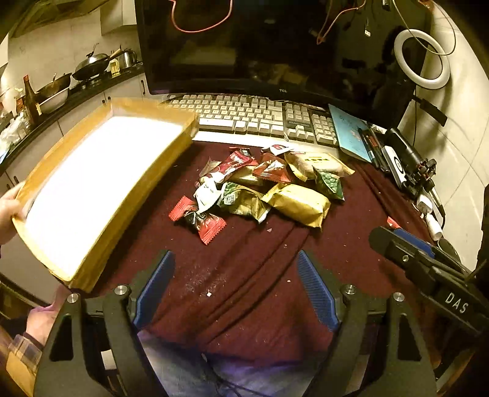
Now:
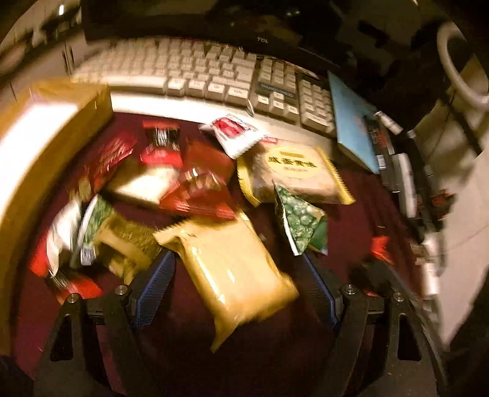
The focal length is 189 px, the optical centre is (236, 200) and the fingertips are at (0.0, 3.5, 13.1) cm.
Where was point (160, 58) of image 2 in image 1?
[222, 108]
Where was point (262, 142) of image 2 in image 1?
[298, 152]
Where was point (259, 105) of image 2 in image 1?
[291, 134]
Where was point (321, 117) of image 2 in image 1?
[328, 135]
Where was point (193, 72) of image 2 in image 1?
[247, 117]
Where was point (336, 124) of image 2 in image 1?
[337, 138]
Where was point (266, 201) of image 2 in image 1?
[309, 178]
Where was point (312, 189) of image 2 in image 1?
[330, 169]
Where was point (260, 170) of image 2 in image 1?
[301, 164]
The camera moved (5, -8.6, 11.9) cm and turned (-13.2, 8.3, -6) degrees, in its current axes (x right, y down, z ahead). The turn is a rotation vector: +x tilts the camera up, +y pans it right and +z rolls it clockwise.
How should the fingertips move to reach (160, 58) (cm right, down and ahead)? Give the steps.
Same point in image 1: (222, 108)
Lens distortion: too large to triangulate
Estimated depth ~ 19.0 cm
Right of the camera ~ -10.4 cm
Down from the camera ~ -19.5 cm
From the fingertips = (right, down, depth) - fingertips = (-10.4, -19.5, 19.0) - (0.0, 3.5, 13.1) = (-10.4, -23.0, 5.9) cm
Would closing now pinch that exact spot? no
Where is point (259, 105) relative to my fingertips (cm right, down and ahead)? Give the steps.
Same point in image 1: (291, 134)
Lens distortion: too large to triangulate
Estimated depth ~ 19.7 cm
Right of the camera ~ 2.7 cm
Down from the camera ~ -11.0 cm
From the fingertips = (right, down, depth) - fingertips = (2.7, -11.0, 19.7) - (0.0, 3.5, 13.1) = (2.7, -14.5, 6.6) cm
Would closing now pinch that exact spot? no
